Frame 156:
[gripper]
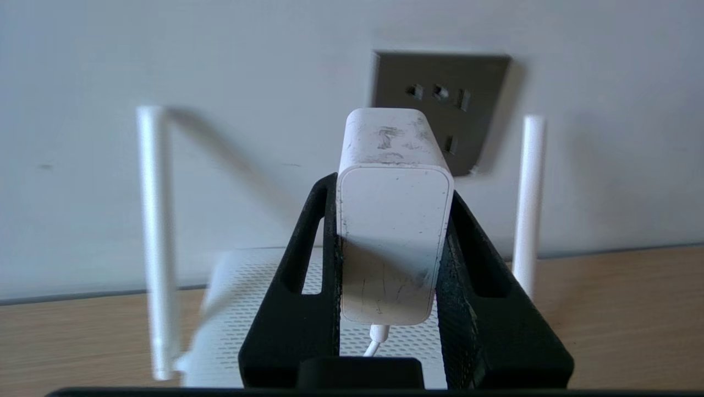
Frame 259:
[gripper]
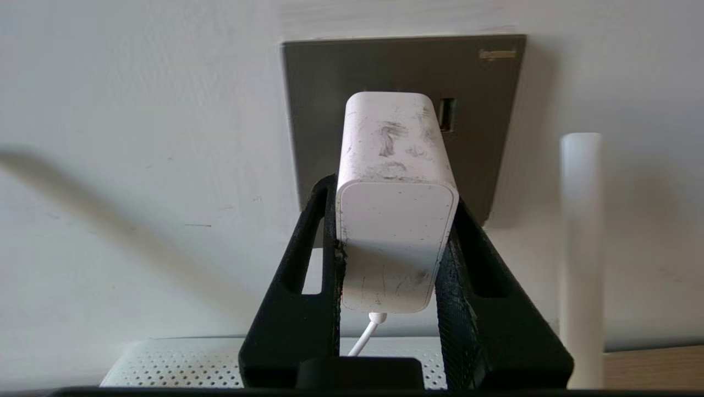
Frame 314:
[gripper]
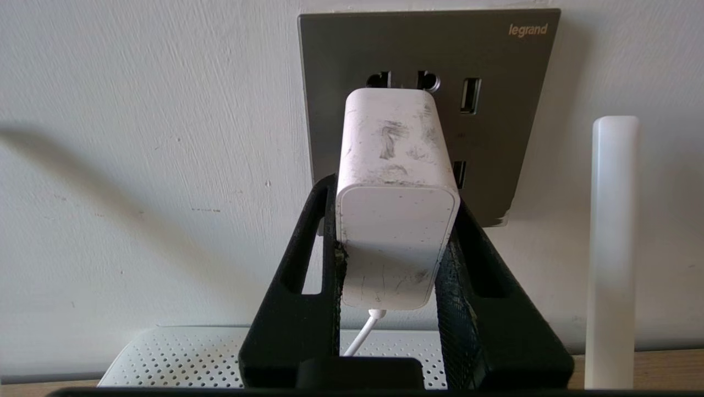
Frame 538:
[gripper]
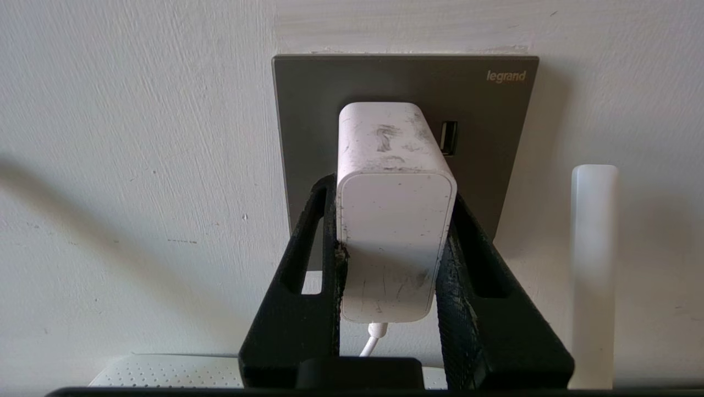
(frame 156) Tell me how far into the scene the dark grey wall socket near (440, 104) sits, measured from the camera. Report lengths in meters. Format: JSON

{"value_m": 0.232}

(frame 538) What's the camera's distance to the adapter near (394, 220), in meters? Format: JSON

{"value_m": 0.095}

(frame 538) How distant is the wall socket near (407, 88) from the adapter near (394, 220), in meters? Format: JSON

{"value_m": 0.049}

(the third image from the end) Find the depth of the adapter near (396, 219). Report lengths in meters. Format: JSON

{"value_m": 0.091}

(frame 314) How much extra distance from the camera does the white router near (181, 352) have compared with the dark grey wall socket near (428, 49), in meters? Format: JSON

{"value_m": 0.067}

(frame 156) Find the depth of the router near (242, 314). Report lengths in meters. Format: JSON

{"value_m": 0.252}

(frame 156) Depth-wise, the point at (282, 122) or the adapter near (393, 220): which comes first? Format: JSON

{"value": "adapter near (393, 220)"}

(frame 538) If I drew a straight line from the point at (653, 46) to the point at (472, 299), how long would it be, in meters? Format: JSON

{"value_m": 0.114}

